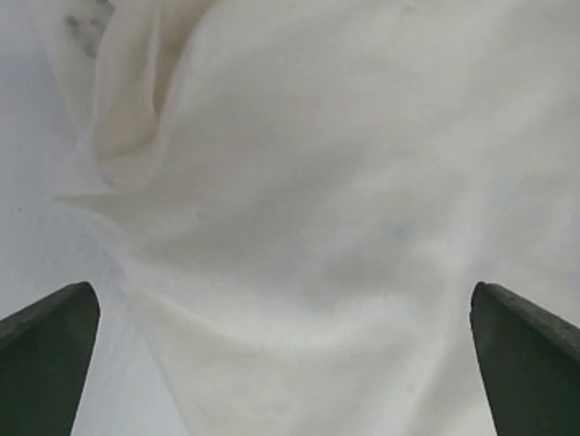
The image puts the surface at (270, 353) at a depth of 25 cm.
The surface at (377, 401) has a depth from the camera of 25 cm.
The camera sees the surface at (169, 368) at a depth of 24 cm.
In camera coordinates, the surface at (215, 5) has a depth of 22 cm.
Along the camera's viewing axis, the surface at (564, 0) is 23 cm out.
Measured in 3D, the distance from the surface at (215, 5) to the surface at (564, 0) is 12 cm.
